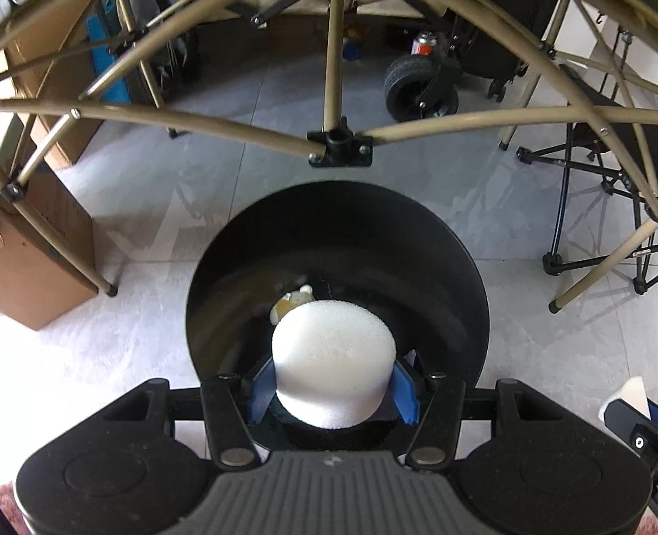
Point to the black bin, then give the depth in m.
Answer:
(446, 269), 0.266 m

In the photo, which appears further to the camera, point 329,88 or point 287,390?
point 329,88

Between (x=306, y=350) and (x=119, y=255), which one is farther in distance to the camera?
(x=119, y=255)

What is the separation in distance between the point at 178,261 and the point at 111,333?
0.597 ft

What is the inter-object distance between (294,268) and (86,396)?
447 mm

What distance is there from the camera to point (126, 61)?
0.157 metres

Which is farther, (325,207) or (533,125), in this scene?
(533,125)

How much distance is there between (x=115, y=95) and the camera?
728mm

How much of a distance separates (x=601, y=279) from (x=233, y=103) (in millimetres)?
984

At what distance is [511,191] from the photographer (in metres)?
0.626

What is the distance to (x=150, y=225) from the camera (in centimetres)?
58.2

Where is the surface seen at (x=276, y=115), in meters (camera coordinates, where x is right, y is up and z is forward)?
(-0.129, 0.371, 0.727)

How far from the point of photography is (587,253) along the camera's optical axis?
563mm

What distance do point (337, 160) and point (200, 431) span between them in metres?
0.416

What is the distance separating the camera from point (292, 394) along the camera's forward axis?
120 mm

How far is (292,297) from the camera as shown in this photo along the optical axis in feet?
1.289

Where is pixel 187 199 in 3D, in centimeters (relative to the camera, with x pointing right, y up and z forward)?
(-28.5, 13.9, 60.8)

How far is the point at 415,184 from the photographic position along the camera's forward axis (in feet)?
2.047
